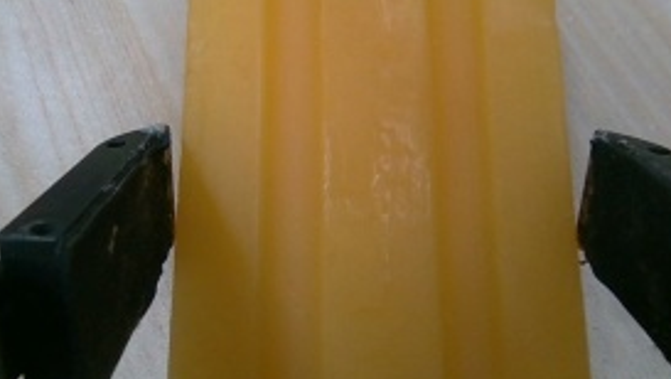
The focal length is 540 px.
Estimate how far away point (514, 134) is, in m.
0.10
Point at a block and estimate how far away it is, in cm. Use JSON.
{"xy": [374, 67], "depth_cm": 10.0}
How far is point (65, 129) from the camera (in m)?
0.13
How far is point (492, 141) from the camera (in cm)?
9.9
